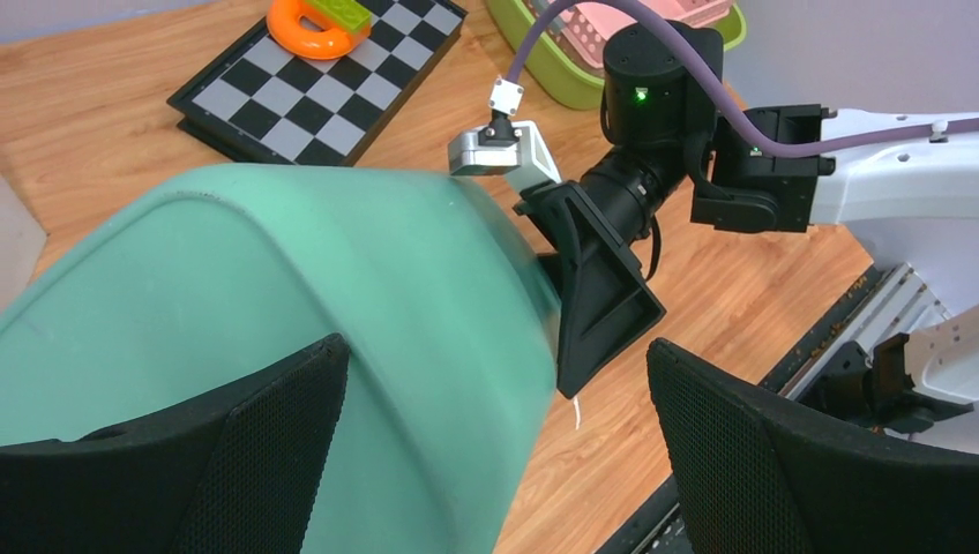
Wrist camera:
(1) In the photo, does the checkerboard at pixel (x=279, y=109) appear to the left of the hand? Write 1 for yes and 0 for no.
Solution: 1
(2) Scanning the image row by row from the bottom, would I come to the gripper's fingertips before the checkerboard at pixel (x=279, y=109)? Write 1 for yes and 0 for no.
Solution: 1
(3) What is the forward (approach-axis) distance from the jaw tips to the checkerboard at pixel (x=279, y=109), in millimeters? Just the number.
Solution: 355
